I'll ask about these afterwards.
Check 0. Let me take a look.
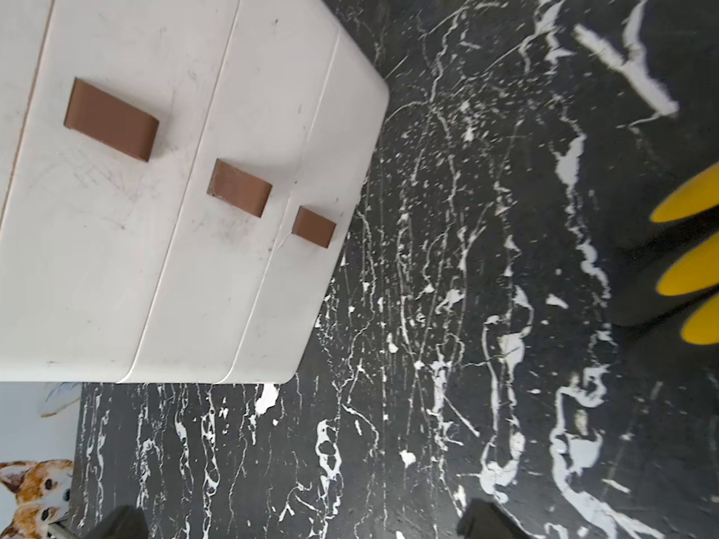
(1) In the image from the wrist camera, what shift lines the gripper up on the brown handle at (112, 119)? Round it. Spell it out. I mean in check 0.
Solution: Left: nine centimetres, up: eight centimetres.
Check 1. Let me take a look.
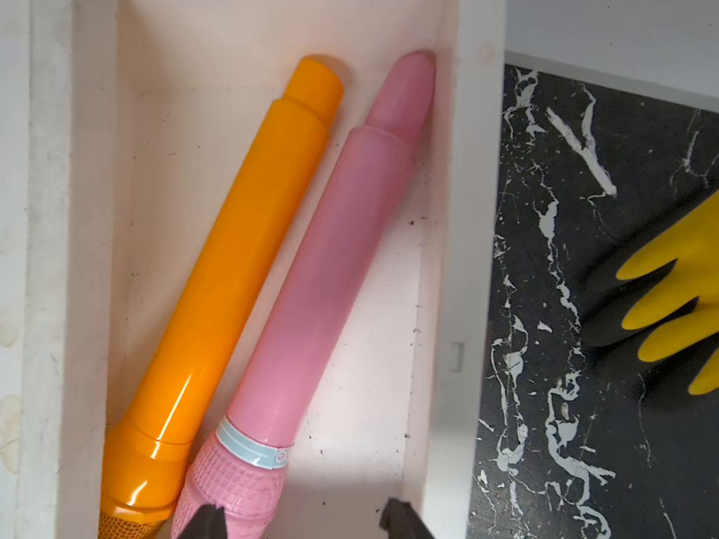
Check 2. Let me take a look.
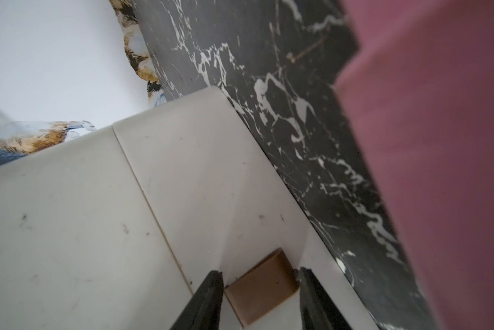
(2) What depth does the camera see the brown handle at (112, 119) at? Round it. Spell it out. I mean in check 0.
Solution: Seventeen centimetres.
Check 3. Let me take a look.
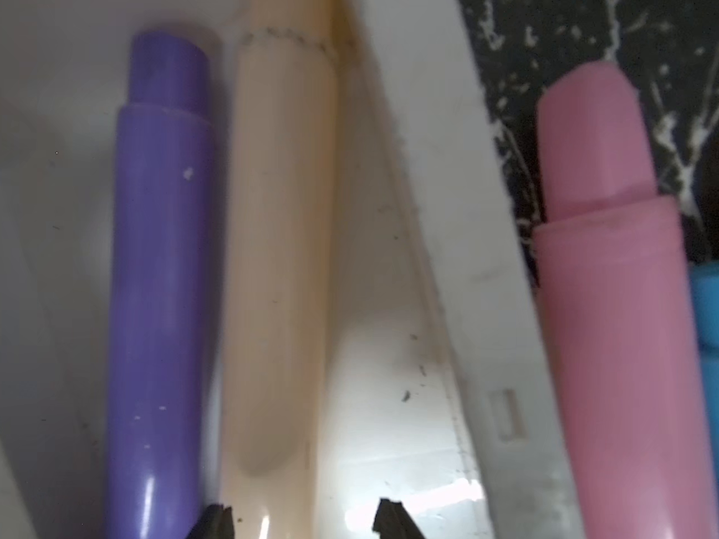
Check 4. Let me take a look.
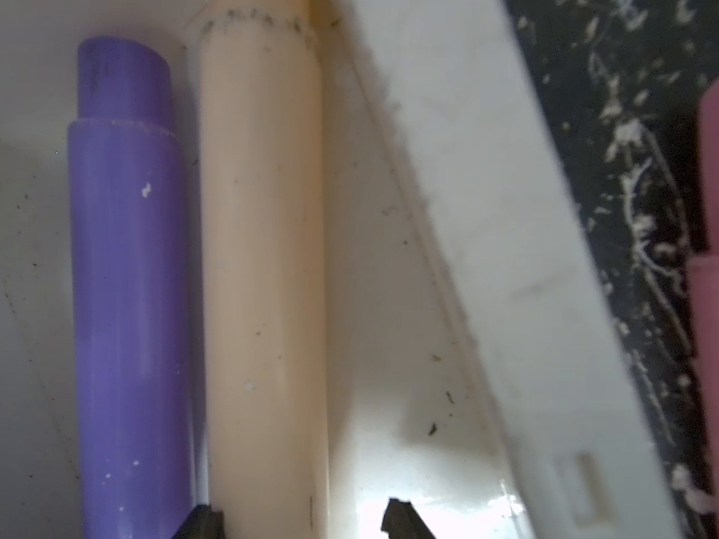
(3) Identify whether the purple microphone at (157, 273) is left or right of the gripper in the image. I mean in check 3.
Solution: Left.
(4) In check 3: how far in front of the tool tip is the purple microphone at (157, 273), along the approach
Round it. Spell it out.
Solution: Five centimetres.
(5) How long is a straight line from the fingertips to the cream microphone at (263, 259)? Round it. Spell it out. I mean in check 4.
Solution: Six centimetres.
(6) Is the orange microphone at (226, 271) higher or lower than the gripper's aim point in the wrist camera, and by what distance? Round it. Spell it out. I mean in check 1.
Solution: Up: three centimetres.
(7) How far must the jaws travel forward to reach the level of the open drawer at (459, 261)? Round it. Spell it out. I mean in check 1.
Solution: Four centimetres.
